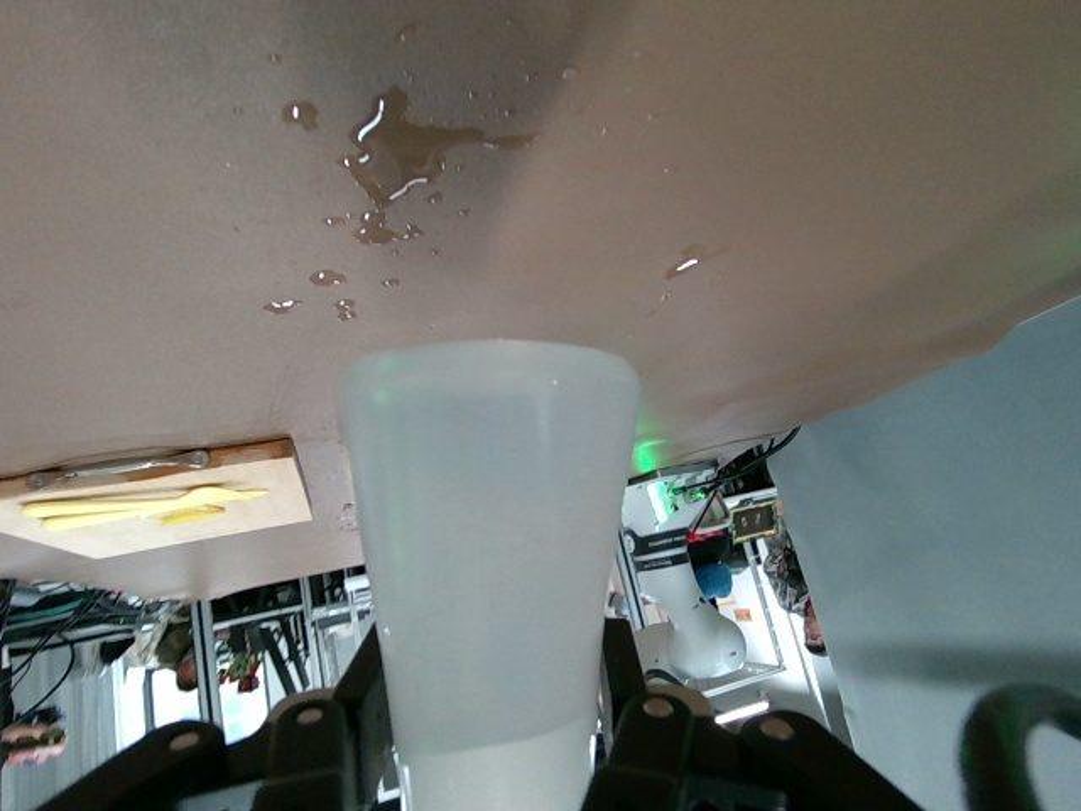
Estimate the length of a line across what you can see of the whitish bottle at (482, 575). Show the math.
Actual size ≈ 5.2 cm
Edges: (369, 575), (608, 575)
Size in pixels = 608 - 369 = 239 px
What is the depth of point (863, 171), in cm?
32.4
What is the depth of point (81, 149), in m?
0.20
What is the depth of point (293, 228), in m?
0.26
